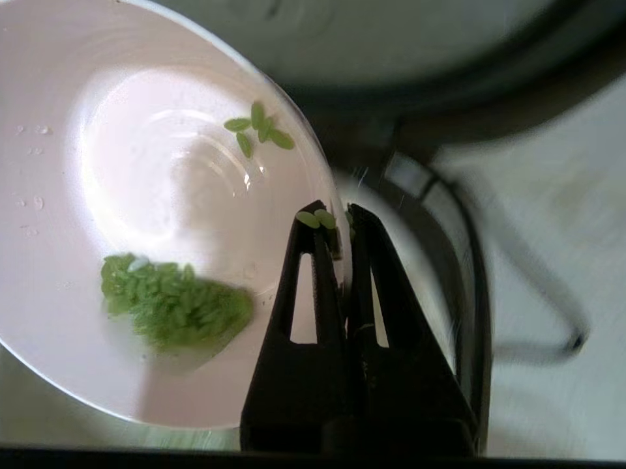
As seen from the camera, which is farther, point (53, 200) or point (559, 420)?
point (559, 420)

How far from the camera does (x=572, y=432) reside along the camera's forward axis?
0.339 m

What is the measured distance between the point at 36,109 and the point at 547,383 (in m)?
0.398

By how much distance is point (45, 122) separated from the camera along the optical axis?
152 mm

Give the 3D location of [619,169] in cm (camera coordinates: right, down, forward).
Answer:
(27.7, -5.9, 38.9)

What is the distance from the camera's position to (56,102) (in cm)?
14.8

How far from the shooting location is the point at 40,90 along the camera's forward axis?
0.467 feet

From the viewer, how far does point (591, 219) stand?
42.1cm

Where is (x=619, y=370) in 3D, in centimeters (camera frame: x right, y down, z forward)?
(25.7, 11.4, 36.0)

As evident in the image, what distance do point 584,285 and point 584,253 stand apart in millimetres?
33

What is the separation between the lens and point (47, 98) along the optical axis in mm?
146

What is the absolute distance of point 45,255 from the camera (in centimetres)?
16.7

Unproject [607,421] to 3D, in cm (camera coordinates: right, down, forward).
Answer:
(23.5, 15.0, 34.3)

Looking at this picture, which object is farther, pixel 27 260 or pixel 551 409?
pixel 551 409

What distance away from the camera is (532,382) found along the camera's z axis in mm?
356

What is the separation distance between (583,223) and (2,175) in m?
0.465

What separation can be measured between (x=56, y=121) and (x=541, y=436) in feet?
1.280

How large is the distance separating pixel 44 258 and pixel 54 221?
0.016 metres

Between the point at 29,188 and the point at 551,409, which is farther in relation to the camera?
the point at 551,409

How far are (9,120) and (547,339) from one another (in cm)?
40.7

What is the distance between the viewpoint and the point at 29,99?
14.3cm
